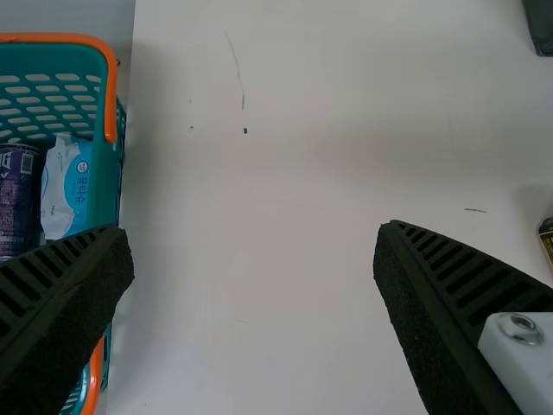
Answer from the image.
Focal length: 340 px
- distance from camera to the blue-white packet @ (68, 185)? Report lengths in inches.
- approx. 17.7 in
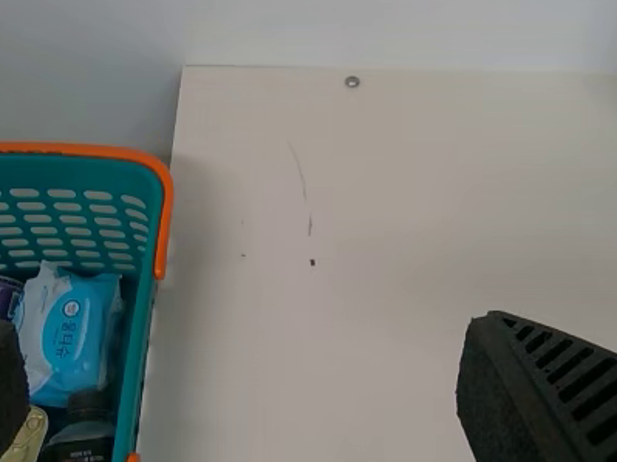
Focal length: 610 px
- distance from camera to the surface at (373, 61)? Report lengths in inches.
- approx. 24.1 in
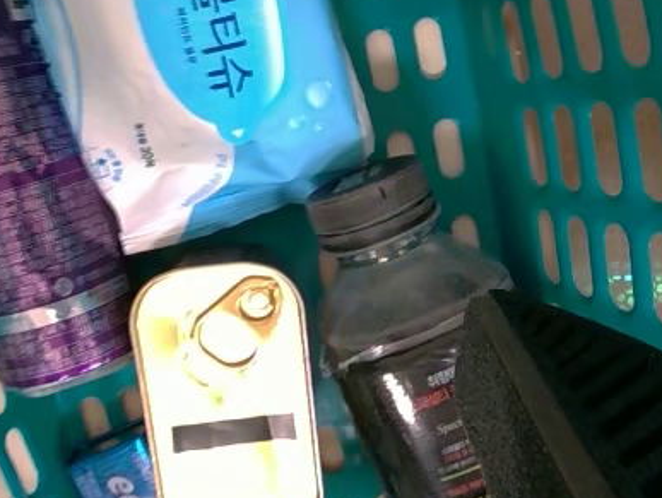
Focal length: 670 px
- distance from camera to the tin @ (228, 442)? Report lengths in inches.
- approx. 8.9 in
